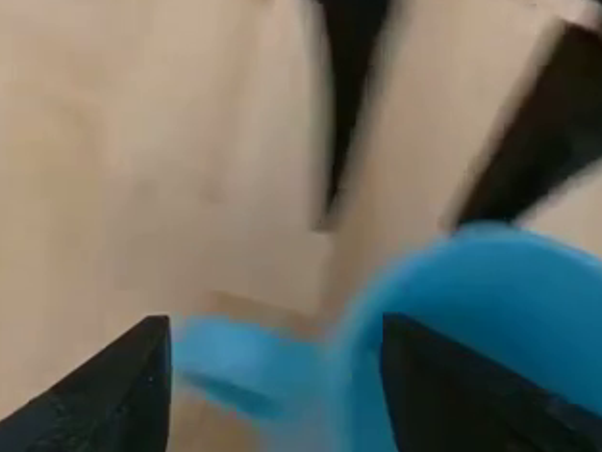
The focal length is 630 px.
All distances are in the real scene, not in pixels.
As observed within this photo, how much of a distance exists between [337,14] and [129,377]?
3.79 inches

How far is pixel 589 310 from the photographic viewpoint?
15.6 cm

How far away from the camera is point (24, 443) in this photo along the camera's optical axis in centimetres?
6.0

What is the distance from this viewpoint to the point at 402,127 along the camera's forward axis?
0.880 feet

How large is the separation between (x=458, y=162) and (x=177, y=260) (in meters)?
0.12

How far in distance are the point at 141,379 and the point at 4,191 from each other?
0.531 feet

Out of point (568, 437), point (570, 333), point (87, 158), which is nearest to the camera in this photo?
point (568, 437)

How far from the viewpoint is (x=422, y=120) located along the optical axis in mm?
272

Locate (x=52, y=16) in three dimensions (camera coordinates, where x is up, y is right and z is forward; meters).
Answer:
(0.085, -0.101, 0.243)

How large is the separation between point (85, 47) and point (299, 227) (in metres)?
0.11

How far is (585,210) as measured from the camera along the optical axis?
0.28m

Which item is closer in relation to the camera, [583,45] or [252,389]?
[252,389]

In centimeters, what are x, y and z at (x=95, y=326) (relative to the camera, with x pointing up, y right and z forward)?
(-3.4, -7.0, 20.4)

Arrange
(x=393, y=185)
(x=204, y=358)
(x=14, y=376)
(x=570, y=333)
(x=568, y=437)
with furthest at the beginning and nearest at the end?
(x=393, y=185) > (x=14, y=376) > (x=570, y=333) > (x=204, y=358) > (x=568, y=437)

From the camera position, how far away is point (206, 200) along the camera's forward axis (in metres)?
0.23

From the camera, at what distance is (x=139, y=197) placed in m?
0.23

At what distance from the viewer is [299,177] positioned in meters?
0.25

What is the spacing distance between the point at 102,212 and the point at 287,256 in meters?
0.07

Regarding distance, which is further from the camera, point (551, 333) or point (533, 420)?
point (551, 333)

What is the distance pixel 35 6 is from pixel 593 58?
0.20 m

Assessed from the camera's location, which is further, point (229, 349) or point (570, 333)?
point (570, 333)

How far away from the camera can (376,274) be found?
0.24m

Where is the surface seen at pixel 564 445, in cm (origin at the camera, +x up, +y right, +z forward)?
(-2.2, 2.6, 6.6)
